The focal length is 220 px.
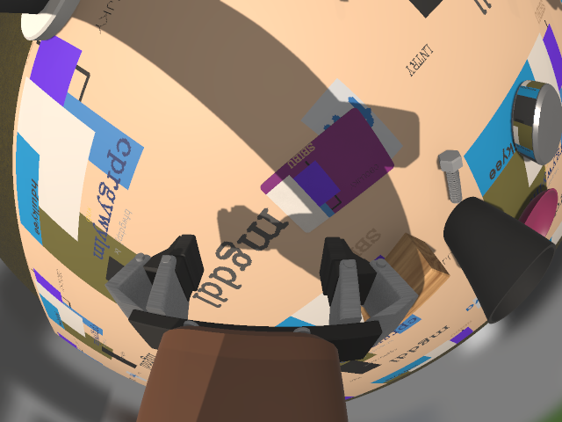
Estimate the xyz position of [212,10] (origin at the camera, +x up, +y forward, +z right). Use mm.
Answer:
(124, 94, -43)

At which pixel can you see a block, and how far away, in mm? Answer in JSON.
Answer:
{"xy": [415, 270], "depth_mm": 148}

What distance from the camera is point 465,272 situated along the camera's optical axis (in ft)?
0.46

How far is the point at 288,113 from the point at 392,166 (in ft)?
0.27

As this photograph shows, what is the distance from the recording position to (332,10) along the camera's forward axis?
9.5 centimetres

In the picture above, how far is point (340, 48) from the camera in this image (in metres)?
0.11

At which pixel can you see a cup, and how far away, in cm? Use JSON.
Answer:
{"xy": [497, 255], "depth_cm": 10.3}

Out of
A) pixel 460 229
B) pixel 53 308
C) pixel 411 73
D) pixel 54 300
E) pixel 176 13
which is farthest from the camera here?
pixel 53 308

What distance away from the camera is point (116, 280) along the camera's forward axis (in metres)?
0.07

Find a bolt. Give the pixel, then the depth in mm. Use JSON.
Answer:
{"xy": [451, 166], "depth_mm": 127}

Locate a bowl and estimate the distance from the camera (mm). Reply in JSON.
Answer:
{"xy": [530, 208], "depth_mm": 144}

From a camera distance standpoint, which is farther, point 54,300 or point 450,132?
point 54,300

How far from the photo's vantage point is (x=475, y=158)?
14.1 cm

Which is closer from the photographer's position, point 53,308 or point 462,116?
point 462,116

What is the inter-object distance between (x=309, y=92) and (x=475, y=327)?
590 mm

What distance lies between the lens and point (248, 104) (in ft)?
0.41

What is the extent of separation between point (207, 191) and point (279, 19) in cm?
12.7

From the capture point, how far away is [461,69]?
105 millimetres

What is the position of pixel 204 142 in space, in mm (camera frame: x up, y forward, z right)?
(45, 138, -51)

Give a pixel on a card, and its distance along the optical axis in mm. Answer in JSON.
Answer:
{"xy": [329, 171], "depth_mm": 149}

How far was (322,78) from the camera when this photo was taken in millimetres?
119

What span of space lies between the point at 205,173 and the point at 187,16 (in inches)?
4.40
